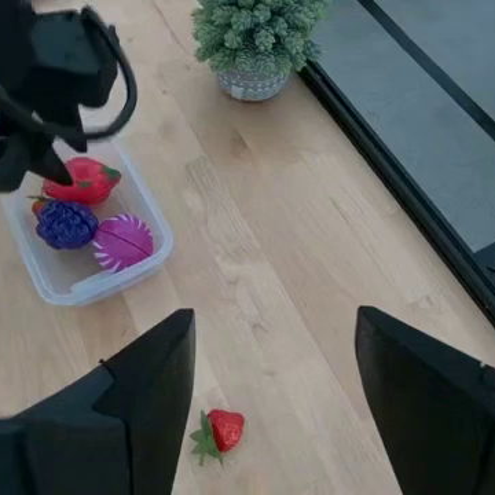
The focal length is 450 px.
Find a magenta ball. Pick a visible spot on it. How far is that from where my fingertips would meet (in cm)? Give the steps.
Where the fingertips would meet: at (275, 327), depth ≈ 10.9 cm
Magenta ball: at (124, 235), depth ≈ 39.4 cm
Forward = object depth − fingertip depth = 39.4 − 10.9 = 28.5 cm
Right of the fingertips ≈ -10.5 cm
Down from the fingertips ≈ -3.2 cm
Total distance = √(forward² + right² + down²) = √(28.5² + (-10.5)² + (-3.2)²) = 30.5 cm
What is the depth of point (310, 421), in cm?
36.6
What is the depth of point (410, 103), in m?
1.734
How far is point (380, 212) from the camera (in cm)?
46.8
